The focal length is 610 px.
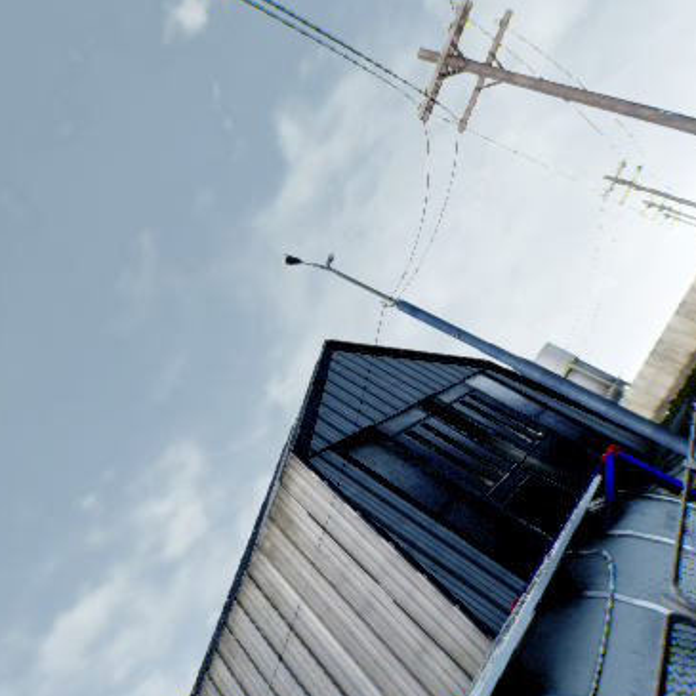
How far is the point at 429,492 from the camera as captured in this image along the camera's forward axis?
2470cm

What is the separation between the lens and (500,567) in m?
21.0

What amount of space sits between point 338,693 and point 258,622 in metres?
4.25

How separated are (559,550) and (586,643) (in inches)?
38.5

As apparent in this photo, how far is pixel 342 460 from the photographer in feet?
76.9

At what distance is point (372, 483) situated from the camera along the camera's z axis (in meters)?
22.7

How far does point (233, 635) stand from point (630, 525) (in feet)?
69.1

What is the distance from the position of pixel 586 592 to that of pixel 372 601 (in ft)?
49.2

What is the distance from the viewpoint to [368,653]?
19.8 meters

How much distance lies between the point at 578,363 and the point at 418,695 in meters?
54.4

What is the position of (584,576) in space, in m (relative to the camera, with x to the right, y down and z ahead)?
(2.27, 2.23, 6.22)

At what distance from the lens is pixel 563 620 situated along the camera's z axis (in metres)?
5.47

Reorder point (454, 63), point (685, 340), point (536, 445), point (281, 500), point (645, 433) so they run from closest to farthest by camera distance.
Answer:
1. point (645, 433)
2. point (454, 63)
3. point (281, 500)
4. point (536, 445)
5. point (685, 340)

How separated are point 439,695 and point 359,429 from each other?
10.7 metres

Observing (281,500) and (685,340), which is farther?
(685,340)

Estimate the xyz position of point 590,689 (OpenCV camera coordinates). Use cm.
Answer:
(168, 240, 450)

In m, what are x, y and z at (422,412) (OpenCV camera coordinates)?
(3.49, 3.18, 30.17)

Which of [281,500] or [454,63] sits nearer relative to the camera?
[454,63]

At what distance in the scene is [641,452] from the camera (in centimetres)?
3698

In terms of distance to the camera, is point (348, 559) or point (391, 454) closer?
point (348, 559)

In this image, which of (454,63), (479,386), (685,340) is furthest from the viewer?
(685,340)

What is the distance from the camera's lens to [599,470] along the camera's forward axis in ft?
28.7

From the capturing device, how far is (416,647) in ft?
61.0
